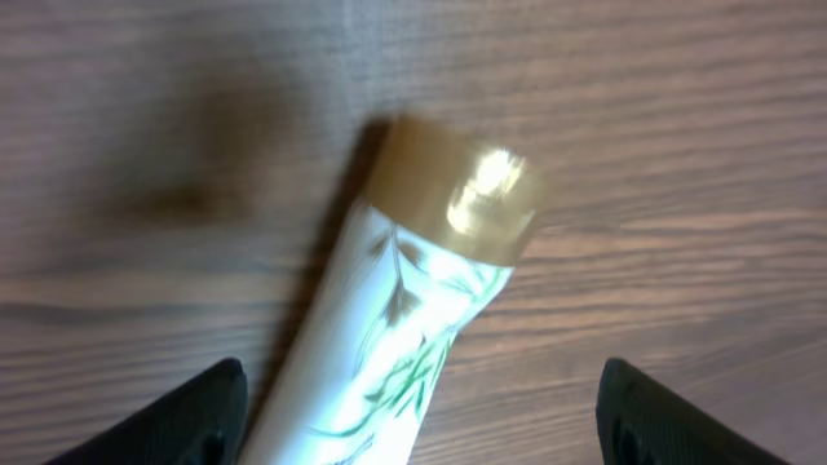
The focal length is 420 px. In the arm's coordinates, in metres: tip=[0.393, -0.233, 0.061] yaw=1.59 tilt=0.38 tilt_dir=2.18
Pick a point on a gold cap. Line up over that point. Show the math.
Gold cap: pixel (455, 187)
Where the gripper would land: (393, 349)
Gap right in the picture ≈ 0.016 m
Gap up in the picture ≈ 0.042 m
Picture right, in the arm's axes = (cos(yaw), sin(yaw)) = (cos(1.59), sin(1.59)) = (-0.019, 1.000)
Picture up, in the arm's axes = (-sin(yaw), cos(yaw)) = (-1.000, -0.019)
Move = gap right × picture right + gap up × picture up = 0.016 × (-0.019, 1.000) + 0.042 × (-1.000, -0.019) = (-0.042, 0.015) m
New position = tip + move = (0.393, -0.233) + (-0.042, 0.015) = (0.351, -0.218) m
Length of the move = √((-0.042)² + 0.015²) = 0.045 m
Lined up before the move (within 0.02 m)? 0.045 ≥ 0.02, so no
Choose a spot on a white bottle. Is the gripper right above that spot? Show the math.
White bottle: pixel (443, 213)
Where the gripper would land: (393, 349)
Gap right in the picture ≈ 0.013 m
Gap up in the picture ≈ 0.036 m
Picture right, in the arm's axes = (cos(yaw), sin(yaw)) = (cos(1.59), sin(1.59)) = (-0.019, 1.000)
Picture up, in the arm's axes = (-sin(yaw), cos(yaw)) = (-1.000, -0.019)
Move = gap right × picture right + gap up × picture up = 0.013 × (-0.019, 1.000) + 0.036 × (-1.000, -0.019) = (-0.036, 0.012) m
New position = tip + move = (0.393, -0.233) + (-0.036, 0.012) = (0.357, -0.221) m
Length of the move = √((-0.036)² + 0.012²) = 0.038 m
Lined up (within 0.02 m)? 0.038 ≥ 0.02, so no
